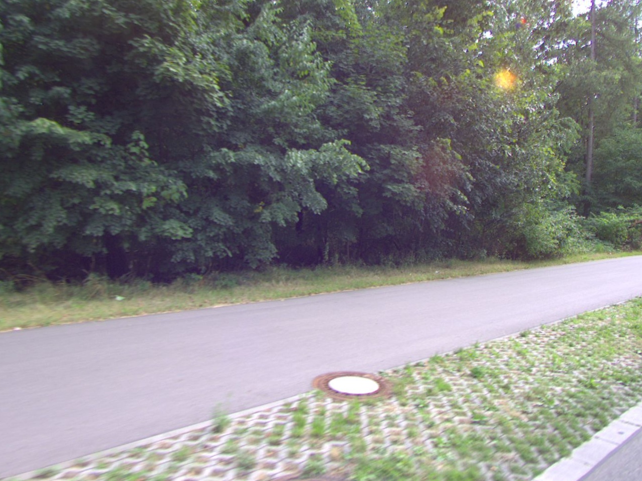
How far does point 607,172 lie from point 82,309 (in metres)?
32.9

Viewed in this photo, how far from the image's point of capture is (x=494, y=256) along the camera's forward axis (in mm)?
16685

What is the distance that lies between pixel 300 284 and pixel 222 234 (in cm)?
196

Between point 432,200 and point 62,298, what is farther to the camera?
point 432,200

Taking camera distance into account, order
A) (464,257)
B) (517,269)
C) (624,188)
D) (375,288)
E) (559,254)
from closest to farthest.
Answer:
1. (375,288)
2. (517,269)
3. (464,257)
4. (559,254)
5. (624,188)

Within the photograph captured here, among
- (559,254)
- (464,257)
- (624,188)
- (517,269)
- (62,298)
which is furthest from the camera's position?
(624,188)

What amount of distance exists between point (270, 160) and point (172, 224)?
249 cm

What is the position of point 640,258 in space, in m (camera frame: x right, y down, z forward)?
(12.83, 0.67, 20.66)

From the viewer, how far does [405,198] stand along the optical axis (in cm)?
1296

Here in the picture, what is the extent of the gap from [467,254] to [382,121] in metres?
6.60

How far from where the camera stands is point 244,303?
8.33 meters

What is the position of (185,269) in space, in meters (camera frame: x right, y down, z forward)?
(-2.83, 0.57, 10.31)

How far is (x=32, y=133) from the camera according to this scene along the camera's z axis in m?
8.45

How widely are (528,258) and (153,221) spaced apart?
14.0m

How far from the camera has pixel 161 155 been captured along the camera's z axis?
12.1m

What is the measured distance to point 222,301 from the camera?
8412 millimetres

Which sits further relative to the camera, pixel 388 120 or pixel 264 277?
pixel 388 120

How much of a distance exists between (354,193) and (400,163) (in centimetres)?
167

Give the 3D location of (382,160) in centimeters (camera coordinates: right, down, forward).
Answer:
(158, -199, 1287)

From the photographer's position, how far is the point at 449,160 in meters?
13.6

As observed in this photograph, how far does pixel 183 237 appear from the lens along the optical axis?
1029 centimetres

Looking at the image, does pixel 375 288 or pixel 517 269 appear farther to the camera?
pixel 517 269

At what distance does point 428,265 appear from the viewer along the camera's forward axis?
14556 mm
